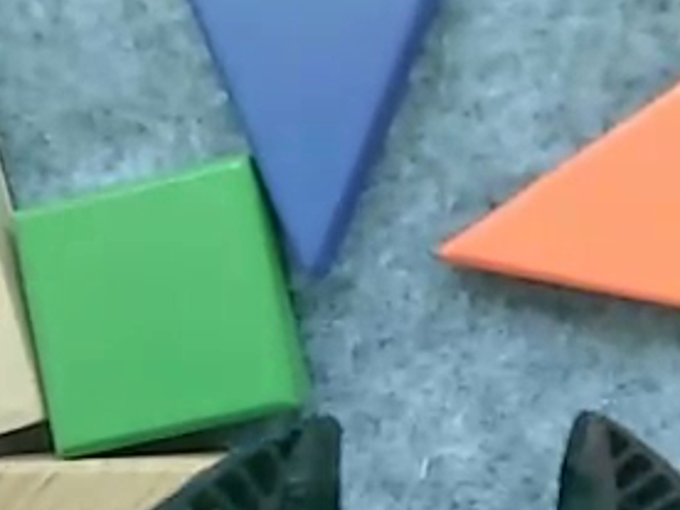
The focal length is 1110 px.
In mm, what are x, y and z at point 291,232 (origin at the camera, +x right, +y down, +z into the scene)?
(-7, -3, 156)

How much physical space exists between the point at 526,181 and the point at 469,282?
0.055 ft

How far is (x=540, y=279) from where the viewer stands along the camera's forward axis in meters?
0.15

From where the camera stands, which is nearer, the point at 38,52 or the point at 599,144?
the point at 599,144

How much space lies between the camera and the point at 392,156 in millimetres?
162

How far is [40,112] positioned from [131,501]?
0.06m

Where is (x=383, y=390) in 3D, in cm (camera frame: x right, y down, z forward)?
(0.6, 2.0, 16.3)

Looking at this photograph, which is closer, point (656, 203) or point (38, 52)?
point (656, 203)

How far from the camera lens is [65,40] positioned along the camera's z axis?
0.559 ft

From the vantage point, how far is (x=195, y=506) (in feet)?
0.37

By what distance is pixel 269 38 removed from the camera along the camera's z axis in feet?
0.51

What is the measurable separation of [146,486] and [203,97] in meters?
0.06

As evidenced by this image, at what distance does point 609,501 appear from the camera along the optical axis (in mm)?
109

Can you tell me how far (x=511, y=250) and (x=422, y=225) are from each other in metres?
0.02

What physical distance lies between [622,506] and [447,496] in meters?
0.06

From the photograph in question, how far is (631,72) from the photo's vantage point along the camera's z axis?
156mm

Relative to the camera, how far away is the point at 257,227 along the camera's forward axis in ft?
0.51

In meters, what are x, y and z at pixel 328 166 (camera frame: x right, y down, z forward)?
(-0.002, -0.012, 0.155)

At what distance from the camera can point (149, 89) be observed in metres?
0.17

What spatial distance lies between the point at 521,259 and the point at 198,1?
0.06 m

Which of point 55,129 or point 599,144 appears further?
point 55,129
